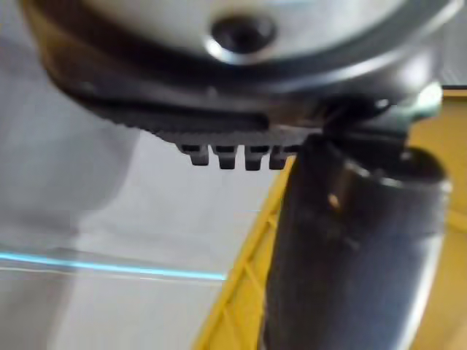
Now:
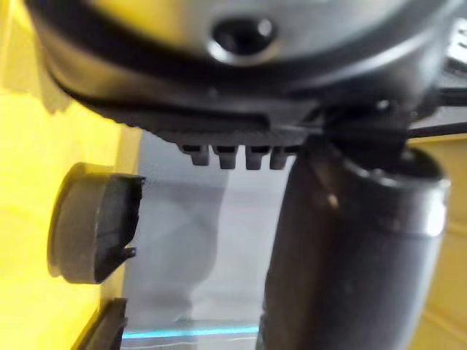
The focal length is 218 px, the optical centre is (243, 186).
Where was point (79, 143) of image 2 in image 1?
out of view
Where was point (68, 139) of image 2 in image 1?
out of view
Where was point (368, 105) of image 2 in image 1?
on the gripper
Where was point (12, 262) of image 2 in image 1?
out of view
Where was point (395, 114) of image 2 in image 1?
on the gripper
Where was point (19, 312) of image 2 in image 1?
out of view
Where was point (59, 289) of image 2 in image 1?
out of view
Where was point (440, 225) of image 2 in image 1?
on the gripper
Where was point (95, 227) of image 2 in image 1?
out of view
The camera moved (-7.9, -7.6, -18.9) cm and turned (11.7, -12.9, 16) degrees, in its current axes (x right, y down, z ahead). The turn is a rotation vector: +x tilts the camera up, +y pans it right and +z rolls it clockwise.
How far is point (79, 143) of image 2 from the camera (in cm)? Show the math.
Match in image 1: out of view, so can't triangulate
Depth by eye ≈ 27.1 cm
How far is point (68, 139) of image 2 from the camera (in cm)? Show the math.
Match in image 1: out of view, so can't triangulate
Depth by eye ≈ 24.5 cm
